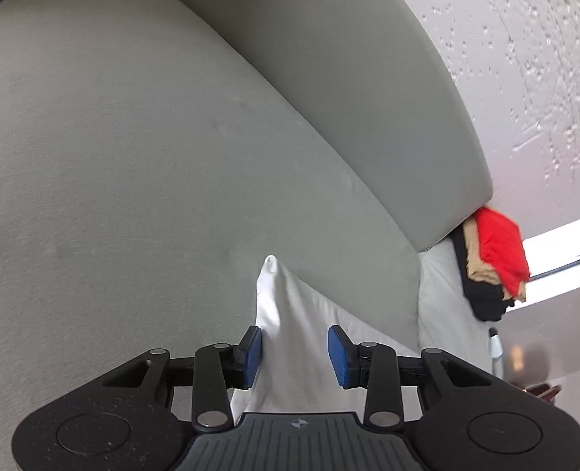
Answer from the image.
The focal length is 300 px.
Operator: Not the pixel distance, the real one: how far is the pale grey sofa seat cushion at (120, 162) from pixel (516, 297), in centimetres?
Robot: 80.8cm
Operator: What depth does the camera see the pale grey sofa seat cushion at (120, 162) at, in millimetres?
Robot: 163mm
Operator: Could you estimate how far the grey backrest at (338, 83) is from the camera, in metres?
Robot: 0.422m
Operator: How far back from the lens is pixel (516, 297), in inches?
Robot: 22.4in
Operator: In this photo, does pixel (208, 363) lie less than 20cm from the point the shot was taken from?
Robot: yep
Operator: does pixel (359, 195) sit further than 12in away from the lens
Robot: yep
